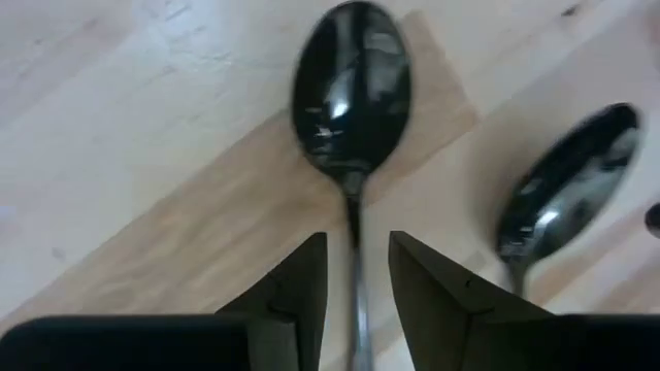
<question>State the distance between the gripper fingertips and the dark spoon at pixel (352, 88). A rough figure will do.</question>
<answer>It's 5 centimeters.</answer>
